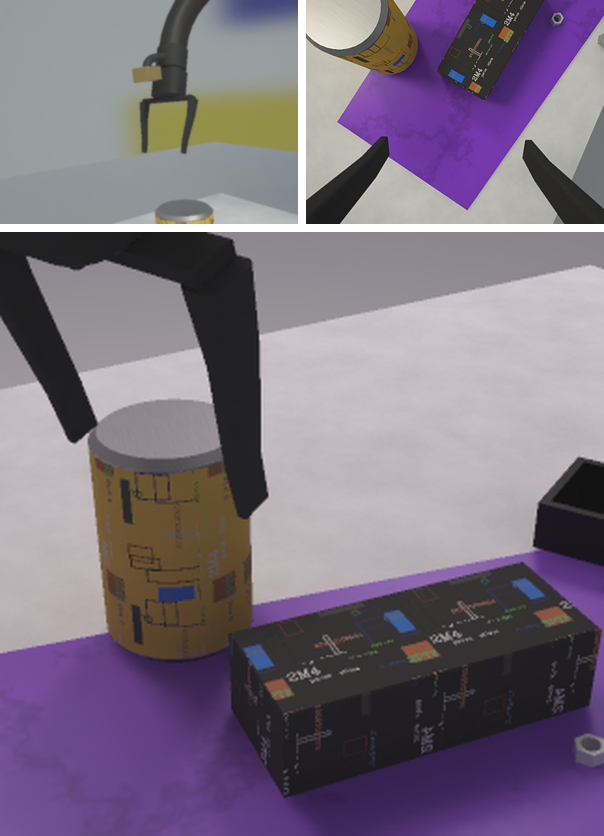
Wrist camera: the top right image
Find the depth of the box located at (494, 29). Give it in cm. 22.4 centimeters from the camera.
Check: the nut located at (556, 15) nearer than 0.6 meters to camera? yes
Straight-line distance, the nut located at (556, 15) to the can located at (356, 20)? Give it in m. About 0.228 meters, straight-line.
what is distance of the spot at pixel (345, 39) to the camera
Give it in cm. I'd estimate 16.6 centimeters.
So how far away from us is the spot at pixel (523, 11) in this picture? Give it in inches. Its depth is about 8.7 inches.
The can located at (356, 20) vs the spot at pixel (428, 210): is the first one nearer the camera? yes
